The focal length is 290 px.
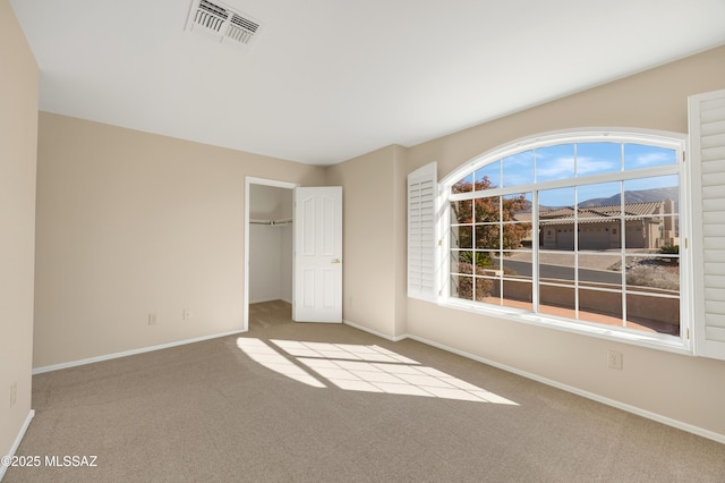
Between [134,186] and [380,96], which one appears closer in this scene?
[380,96]

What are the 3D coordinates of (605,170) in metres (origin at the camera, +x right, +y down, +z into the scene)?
(2.12, -0.62, 2.55)

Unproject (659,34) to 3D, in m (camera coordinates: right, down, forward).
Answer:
(1.92, -1.34, 1.89)

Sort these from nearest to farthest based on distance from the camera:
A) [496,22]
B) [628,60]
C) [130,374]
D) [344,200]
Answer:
[496,22]
[628,60]
[130,374]
[344,200]

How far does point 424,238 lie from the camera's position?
384 centimetres

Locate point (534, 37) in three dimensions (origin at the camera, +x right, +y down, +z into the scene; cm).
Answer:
(112, -133, 191)

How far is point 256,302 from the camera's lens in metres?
6.12

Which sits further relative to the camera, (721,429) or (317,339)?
(317,339)

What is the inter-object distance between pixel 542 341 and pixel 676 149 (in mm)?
1882

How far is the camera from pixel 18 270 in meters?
1.89

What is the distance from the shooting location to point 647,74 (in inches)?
89.3

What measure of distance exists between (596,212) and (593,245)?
299 mm

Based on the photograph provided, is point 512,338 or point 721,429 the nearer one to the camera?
point 721,429

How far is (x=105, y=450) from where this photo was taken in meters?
1.86

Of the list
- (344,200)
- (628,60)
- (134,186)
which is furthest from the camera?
(344,200)

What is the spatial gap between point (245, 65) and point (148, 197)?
2291 mm

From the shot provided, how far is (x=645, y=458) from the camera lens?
5.97 feet

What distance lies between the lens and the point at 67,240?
10.1 ft

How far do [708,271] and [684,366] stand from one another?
71cm

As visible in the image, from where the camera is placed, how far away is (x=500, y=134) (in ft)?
10.3

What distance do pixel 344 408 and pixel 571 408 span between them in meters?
1.82

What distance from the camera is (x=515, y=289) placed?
10.6ft

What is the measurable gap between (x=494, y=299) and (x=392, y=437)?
203cm
